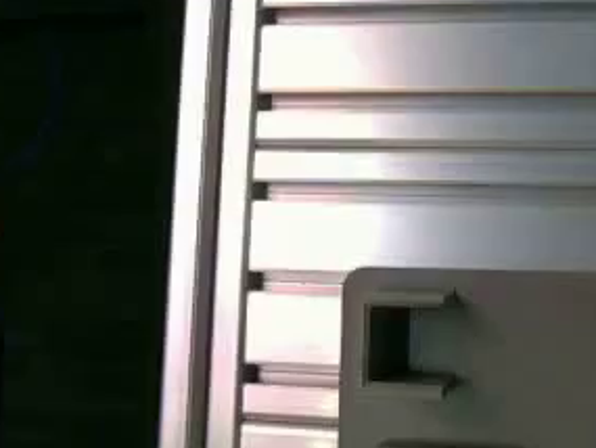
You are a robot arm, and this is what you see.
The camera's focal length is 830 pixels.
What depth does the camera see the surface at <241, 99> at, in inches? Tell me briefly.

14.5 in or so.

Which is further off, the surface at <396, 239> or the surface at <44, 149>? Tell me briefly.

The surface at <44, 149> is further.

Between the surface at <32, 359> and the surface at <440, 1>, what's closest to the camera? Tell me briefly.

Looks like the surface at <440, 1>.

